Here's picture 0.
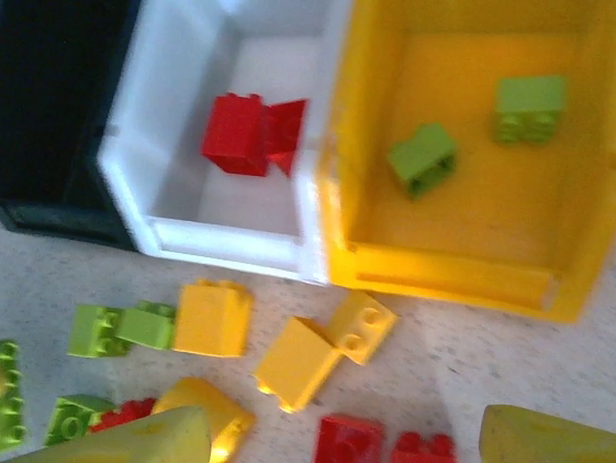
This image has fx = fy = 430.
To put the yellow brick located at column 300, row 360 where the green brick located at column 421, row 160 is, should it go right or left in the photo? right
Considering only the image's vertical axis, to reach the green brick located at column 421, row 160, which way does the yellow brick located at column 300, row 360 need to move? up
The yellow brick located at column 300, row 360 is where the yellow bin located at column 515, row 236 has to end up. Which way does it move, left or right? left
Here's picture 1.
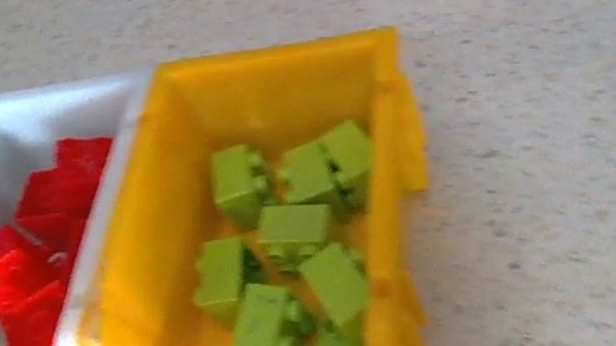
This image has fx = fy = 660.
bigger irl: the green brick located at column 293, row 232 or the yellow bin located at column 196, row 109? the yellow bin
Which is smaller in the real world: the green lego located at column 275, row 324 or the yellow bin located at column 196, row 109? the green lego
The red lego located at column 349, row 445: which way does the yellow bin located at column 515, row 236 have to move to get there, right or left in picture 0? left
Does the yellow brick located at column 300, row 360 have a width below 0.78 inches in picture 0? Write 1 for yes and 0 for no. 0
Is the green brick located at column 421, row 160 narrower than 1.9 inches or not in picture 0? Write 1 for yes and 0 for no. 1
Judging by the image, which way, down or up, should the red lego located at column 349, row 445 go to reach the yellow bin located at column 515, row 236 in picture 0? up
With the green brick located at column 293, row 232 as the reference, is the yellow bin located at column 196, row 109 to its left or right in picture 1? left
